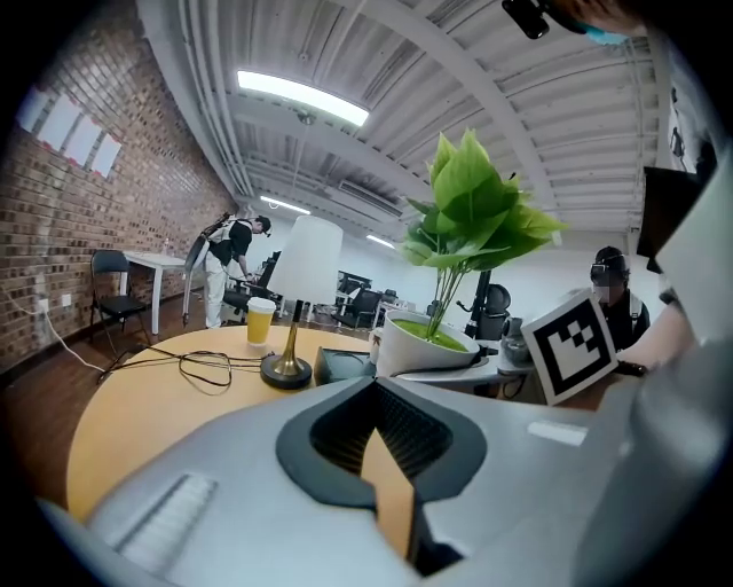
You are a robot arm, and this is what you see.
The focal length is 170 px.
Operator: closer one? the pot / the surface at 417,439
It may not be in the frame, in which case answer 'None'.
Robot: surface at 417,439
